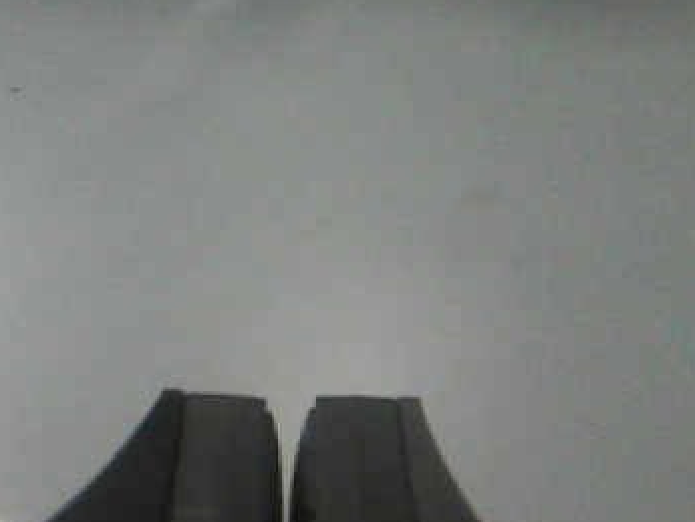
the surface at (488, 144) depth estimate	183.0 centimetres.
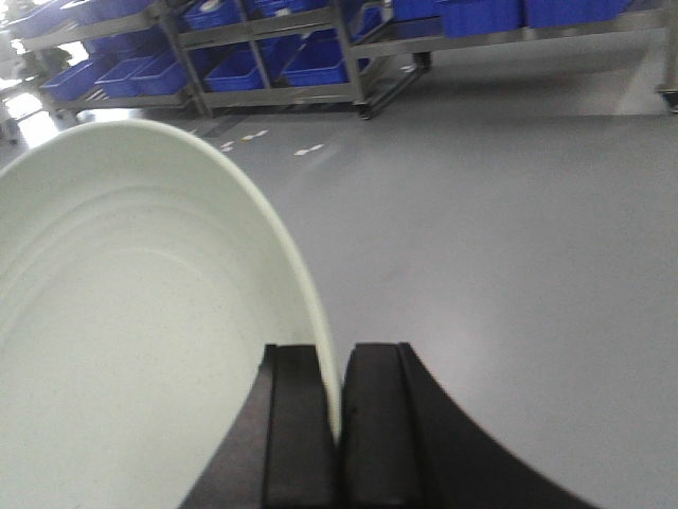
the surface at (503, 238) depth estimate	169.8 centimetres.
